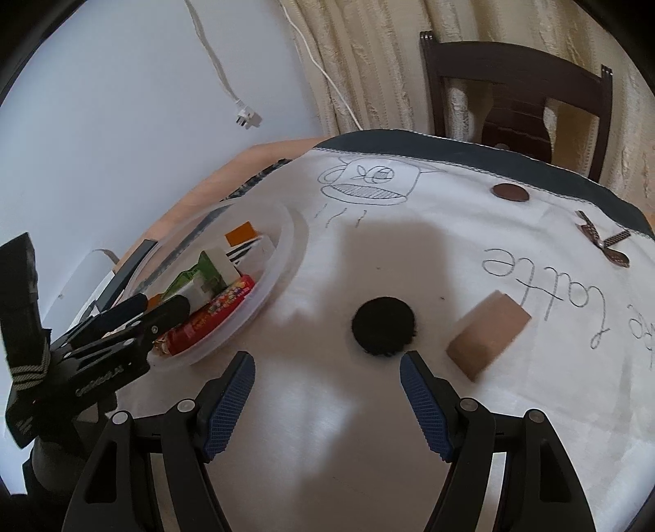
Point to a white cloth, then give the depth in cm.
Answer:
(409, 254), 20.0 cm

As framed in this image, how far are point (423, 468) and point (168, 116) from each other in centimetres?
71.0

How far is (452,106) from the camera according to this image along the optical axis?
40.0 centimetres

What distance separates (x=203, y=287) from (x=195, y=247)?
0.508ft

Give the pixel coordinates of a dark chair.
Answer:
[516,86]

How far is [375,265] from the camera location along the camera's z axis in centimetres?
20.3

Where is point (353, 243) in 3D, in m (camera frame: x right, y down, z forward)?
(0.021, -0.040, 0.225)

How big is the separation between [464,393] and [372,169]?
0.931 ft

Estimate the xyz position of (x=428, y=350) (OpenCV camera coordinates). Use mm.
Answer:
(62, 39, 147)

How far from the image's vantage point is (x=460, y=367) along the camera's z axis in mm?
130

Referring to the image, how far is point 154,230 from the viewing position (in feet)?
1.381

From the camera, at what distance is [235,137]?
0.551 m

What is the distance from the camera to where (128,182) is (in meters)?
0.389

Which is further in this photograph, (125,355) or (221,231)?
(221,231)

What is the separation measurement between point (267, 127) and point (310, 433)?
748mm

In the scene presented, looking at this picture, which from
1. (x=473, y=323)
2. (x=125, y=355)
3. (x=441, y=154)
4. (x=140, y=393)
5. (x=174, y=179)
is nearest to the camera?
(x=125, y=355)

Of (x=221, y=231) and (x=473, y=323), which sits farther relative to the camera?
(x=221, y=231)

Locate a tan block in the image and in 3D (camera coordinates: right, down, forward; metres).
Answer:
[487,334], at (0.095, 0.028, 0.129)

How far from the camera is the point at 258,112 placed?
0.563 m

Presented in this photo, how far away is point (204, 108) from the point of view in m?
0.449

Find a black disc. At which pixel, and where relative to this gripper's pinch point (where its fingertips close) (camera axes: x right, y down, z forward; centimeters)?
(384, 326), offset (3.3, -1.2, 2.6)
